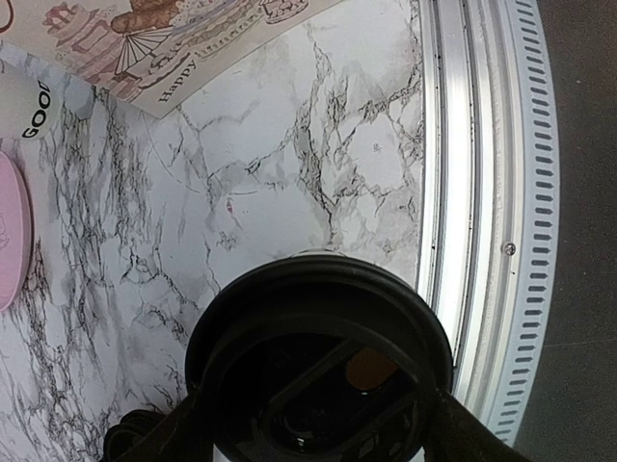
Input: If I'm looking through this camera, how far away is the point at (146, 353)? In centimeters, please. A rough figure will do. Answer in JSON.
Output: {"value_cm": 26}
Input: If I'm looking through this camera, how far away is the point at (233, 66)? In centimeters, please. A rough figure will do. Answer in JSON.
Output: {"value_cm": 24}
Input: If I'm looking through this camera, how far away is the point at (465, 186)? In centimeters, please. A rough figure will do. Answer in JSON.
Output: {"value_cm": 23}
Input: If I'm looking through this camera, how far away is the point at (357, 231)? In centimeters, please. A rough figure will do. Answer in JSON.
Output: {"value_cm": 24}
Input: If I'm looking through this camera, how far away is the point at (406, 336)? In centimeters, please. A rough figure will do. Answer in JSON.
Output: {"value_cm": 8}
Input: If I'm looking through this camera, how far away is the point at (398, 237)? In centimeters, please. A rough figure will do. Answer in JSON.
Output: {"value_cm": 23}
